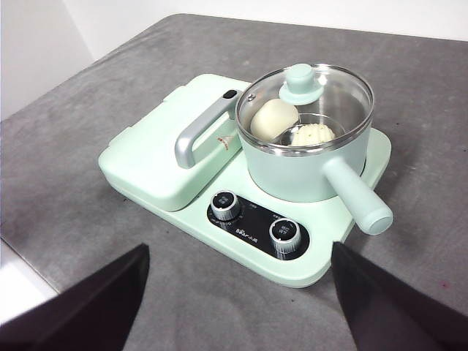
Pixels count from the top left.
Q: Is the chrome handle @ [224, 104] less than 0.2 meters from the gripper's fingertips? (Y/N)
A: N
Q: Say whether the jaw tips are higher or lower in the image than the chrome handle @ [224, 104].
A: lower
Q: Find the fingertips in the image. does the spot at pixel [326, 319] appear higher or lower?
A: lower
